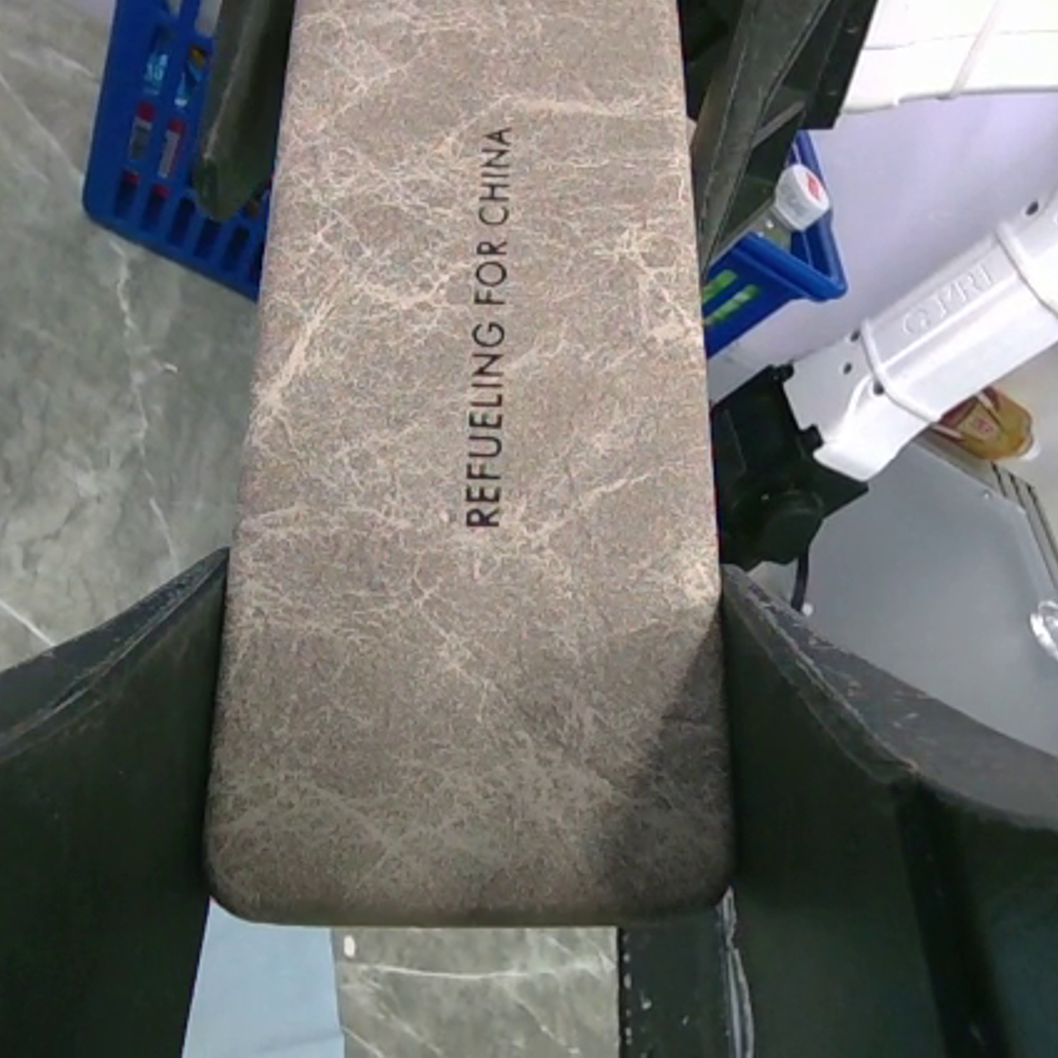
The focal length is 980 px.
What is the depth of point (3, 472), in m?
0.420
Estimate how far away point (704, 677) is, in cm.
12.4
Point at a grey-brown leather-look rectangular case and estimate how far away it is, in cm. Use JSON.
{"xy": [470, 727], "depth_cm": 11.9}
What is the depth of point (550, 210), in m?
0.149
